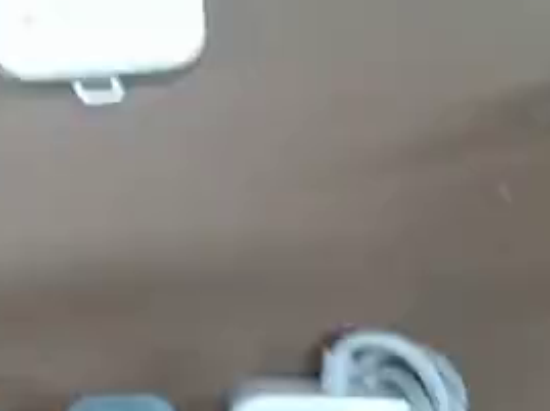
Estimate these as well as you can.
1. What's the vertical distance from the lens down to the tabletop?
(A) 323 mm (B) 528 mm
(A)
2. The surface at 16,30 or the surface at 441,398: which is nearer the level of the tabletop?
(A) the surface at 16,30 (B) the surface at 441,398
(A)
